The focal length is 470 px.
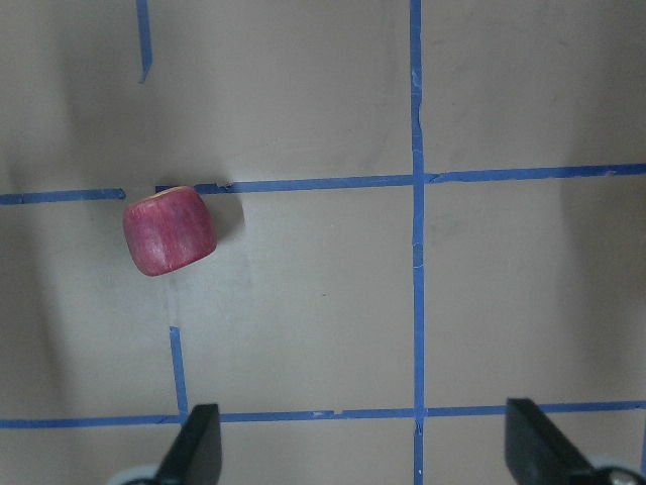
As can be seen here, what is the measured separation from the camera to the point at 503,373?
47.4 centimetres

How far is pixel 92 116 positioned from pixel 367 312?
1.051ft

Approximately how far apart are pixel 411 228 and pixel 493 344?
14.4cm

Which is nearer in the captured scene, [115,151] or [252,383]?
[115,151]

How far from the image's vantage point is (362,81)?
0.423 meters

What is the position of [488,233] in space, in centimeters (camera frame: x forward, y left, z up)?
(44.7, -15.5, 0.8)

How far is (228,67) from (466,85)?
215 mm

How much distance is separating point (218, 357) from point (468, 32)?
1.273 ft

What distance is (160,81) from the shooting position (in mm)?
428

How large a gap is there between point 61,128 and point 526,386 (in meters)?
0.519

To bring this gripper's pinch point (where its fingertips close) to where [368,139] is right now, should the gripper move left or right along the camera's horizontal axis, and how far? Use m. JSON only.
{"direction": "right", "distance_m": 0.029}

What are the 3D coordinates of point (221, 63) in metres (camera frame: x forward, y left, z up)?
(0.424, 0.093, 0.162)

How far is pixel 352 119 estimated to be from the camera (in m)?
0.430

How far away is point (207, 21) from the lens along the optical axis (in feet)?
1.370

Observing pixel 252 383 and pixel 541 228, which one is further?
pixel 252 383

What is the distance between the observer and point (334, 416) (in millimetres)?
487

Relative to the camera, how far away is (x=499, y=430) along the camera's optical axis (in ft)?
1.595

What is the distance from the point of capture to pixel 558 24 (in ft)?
1.346

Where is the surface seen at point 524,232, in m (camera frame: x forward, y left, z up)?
(0.446, -0.189, 0.009)

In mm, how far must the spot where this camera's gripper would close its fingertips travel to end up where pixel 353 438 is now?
363

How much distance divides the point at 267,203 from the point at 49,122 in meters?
0.217

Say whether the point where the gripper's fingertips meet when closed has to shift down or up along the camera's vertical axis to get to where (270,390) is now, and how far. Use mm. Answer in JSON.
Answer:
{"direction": "down", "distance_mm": 95}

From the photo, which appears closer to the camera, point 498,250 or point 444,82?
point 444,82

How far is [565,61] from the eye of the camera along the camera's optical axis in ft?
1.363

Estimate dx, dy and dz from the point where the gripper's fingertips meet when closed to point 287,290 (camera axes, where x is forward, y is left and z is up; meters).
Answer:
(0.303, 0.049, 0.010)
